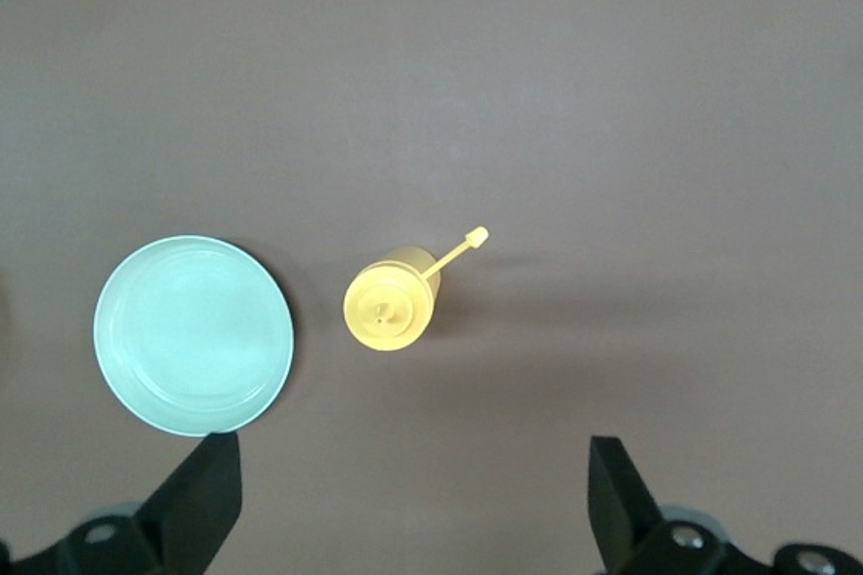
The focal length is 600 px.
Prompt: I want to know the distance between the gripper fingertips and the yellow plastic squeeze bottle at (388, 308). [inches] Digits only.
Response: 9.9

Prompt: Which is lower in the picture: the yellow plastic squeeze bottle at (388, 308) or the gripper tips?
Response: the gripper tips

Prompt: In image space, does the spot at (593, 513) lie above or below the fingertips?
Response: below

